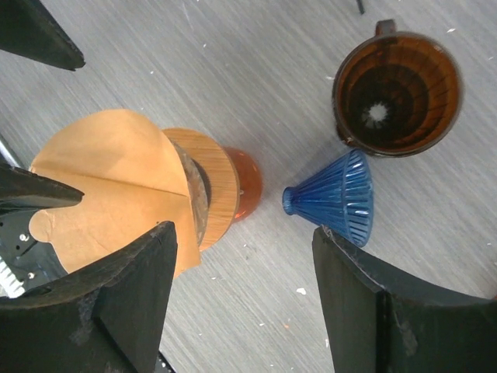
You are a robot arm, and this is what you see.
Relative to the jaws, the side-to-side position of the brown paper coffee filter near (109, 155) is 8.4 centimetres to the left.
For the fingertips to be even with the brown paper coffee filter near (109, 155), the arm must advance 6.9 centimetres.
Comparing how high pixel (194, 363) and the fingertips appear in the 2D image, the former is lower.
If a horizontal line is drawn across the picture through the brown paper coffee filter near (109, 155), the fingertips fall below it.
